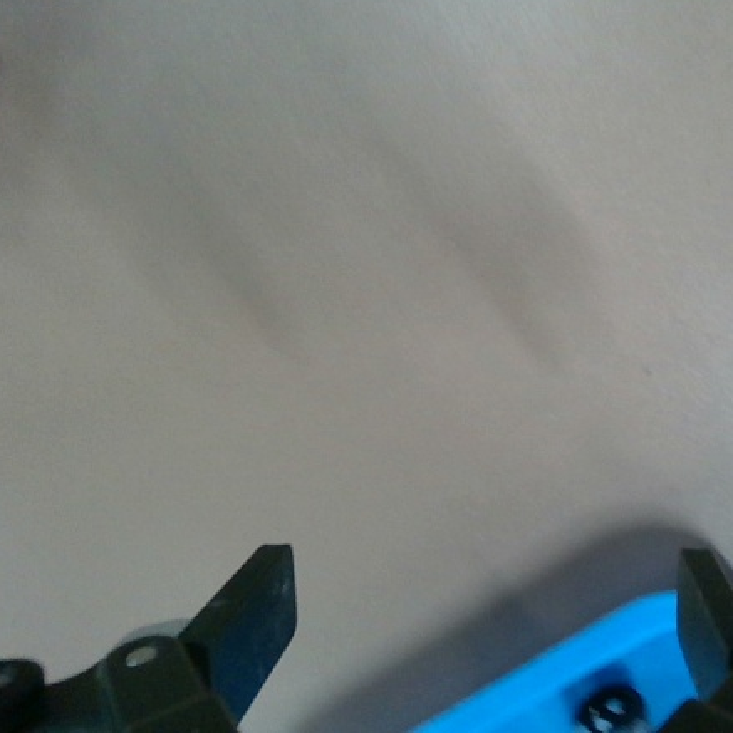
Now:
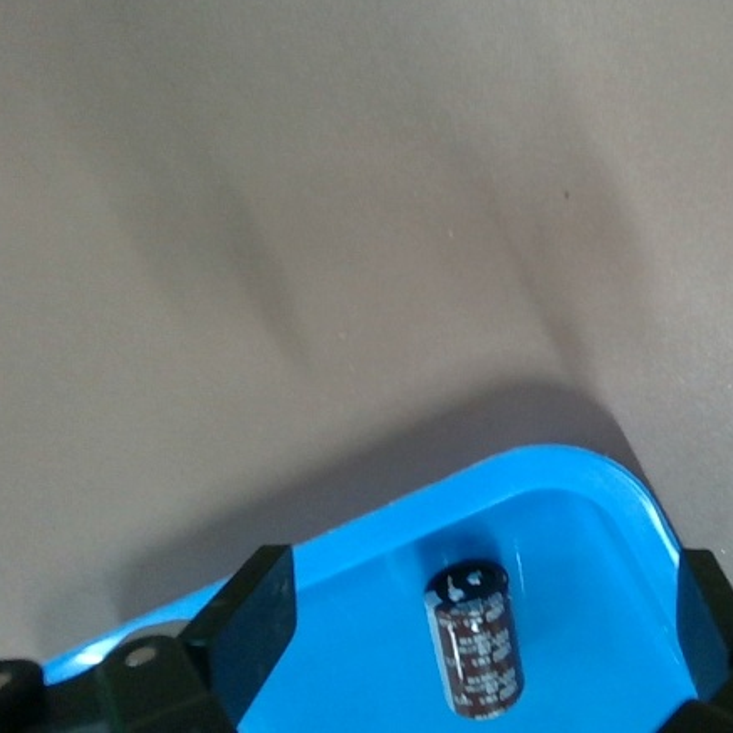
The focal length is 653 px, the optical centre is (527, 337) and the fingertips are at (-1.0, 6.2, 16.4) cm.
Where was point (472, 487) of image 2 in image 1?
[605, 635]
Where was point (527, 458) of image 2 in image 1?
[647, 605]
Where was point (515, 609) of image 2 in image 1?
[652, 725]
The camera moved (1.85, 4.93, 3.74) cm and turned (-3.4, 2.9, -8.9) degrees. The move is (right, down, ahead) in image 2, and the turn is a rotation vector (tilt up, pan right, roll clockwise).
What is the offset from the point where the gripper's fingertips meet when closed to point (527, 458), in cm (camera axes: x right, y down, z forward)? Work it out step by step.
In image 1: (647, 605)
Lens distortion: small
Corrected for the turn = (647, 605) rotated by (3.4, -2.9, 8.9) degrees = (572, 572)
Parallax in y = 572 - 458 = 114 px
Pixels from centre = 572 - 337 = 235 px
Depth = (focal length · move down - pixels from centre · move ahead) / parallax = (653 · 4.93 - 235 · 3.74) / 114 = (3219.29 - 878.9) / 114 = 2340.39 / 114 = 20.5 cm
Right of the camera = (x - centre x) · depth / focal length = (527 - 527) · 20.5 / 653 = 0.0 cm
Down from the camera = (y - centre y) · depth / focal length = (458 - 337) · 20.5 / 653 = 3.8 cm
From the fingertips = (right, down, depth) - fingertips = (0.0, 3.8, 20.5) - (-1.0, 6.2, 16.4) = (1.0, -2.4, 4.1) cm
Between the fingers? no
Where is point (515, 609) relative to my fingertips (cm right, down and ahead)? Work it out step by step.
In image 1: (652, 725)
Lens distortion: small
Corrected for the turn = (652, 725) rotated by (3.4, -2.9, 8.9) degrees = (559, 684)
Parallax in y = 684 - 609 = 75 px
Pixels from centre = 684 - 337 = 347 px
Depth = (focal length · move down - pixels from centre · move ahead) / parallax = (653 · 4.93 - 347 · 3.74) / 75 = (3219.29 - 1297.78) / 75 = 1921.51 / 75 = 25.6 cm
Right of the camera = (x - centre x) · depth / focal length = (515 - 527) · 25.6 / 653 = -0.5 cm
Down from the camera = (y - centre y) · depth / focal length = (609 - 337) · 25.6 / 653 = 10.7 cm
From the fingertips = (right, down, depth) - fingertips = (-0.5, 10.7, 25.6) - (-1.0, 6.2, 16.4) = (0.5, 4.5, 9.2) cm
Between the fingers? no
